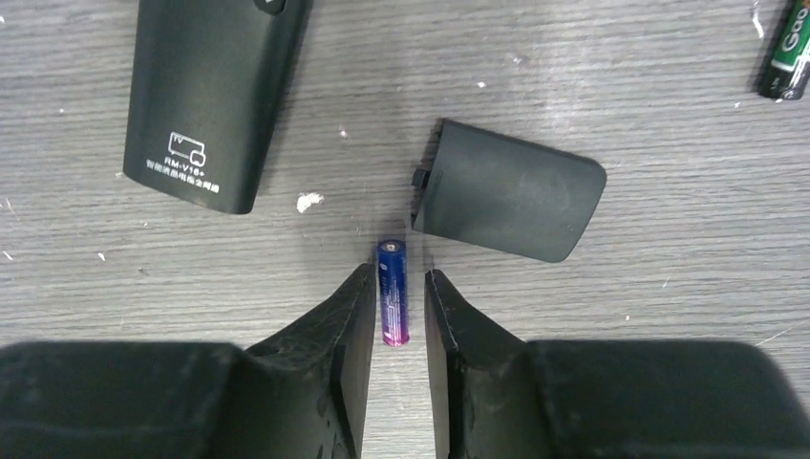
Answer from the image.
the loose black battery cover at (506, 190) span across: 3.8cm
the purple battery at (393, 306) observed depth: 15.4cm
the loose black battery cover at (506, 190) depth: 13.2cm
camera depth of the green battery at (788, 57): 11.3cm
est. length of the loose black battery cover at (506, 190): 6.0cm
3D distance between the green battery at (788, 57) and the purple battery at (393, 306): 14.0cm
